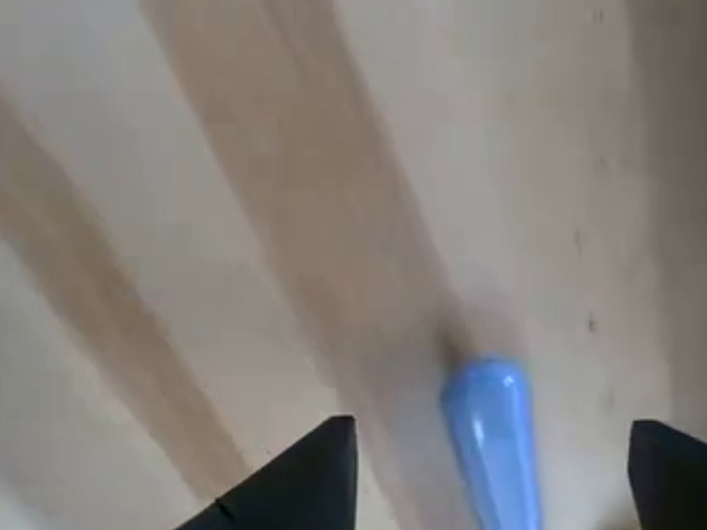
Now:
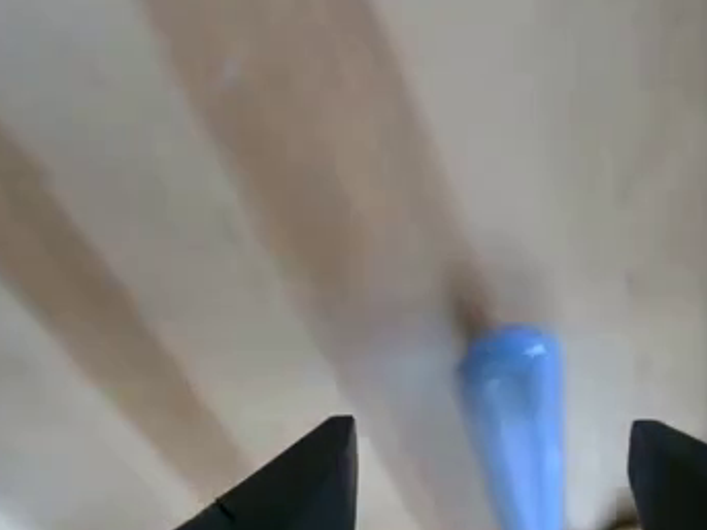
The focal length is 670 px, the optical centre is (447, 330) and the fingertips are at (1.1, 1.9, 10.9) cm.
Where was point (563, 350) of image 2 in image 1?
[536, 385]
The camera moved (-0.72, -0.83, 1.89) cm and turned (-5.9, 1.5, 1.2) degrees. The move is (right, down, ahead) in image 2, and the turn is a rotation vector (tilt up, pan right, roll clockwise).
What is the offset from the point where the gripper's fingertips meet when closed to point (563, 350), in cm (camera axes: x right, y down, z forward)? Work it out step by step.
Same point in image 1: (536, 385)
Lens distortion: small
Without the rotation = (536, 385) rotated by (5.9, -1.5, -1.2) degrees = (518, 314)
Disparity in x = 518 - 563 = -45 px
Pixels from centre = 518 - 447 = 71 px
Depth = (focal length × move right - pixels from centre × move ahead) / disparity = (670 × (-0.72) - 71 × 1.89) / (-45) = (-482.4 - 134.19) / (-45) = -616.59 / (-45) = 13.7 cm
Right of the camera = (x - centre x) × depth / focal length = (563 - 447) × 13.7 / 670 = 2.4 cm
Down from the camera = (y - centre y) × depth / focal length = (350 - 330) × 13.7 / 670 = 0.4 cm
Offset = (right, down, depth) - fingertips = (2.4, 0.4, 13.7) - (1.1, 1.9, 10.9) = (1.3, -1.5, 2.8) cm
If I closed now, would that point be between the fingertips? no
